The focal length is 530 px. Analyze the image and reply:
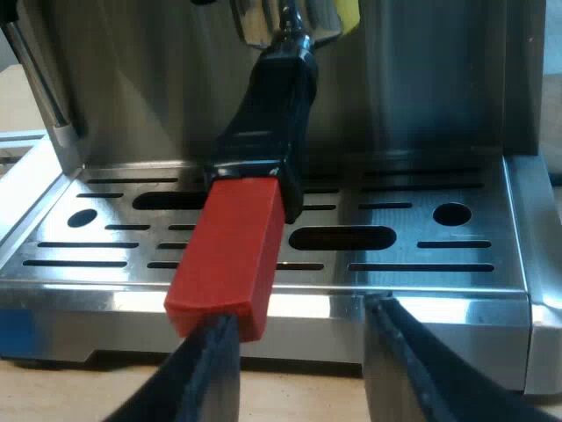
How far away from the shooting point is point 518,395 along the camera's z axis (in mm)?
251

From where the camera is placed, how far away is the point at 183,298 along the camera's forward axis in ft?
0.393

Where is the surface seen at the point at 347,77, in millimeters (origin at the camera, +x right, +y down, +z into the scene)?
(34, -82, 310)

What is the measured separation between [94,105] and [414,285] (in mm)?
239

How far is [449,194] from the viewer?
29.5 centimetres

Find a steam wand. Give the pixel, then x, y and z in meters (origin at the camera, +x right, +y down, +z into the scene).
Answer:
(35, 79), at (-0.161, -0.090, 0.343)

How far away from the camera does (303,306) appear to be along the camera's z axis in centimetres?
25.5

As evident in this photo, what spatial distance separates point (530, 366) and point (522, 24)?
16.9 cm

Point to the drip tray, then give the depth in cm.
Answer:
(439, 242), 26.7 cm

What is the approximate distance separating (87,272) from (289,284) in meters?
0.115

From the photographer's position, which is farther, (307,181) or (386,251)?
(307,181)

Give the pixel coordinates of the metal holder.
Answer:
(284, 19)

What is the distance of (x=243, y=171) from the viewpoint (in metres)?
0.153

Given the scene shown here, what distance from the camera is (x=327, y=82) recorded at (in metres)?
0.314

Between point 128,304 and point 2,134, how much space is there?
348 mm

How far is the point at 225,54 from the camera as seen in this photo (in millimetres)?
315

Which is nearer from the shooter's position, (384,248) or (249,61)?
(384,248)

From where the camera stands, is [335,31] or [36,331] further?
[36,331]

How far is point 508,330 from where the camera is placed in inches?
9.04

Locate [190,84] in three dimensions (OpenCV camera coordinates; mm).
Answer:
(-60, -84, 332)
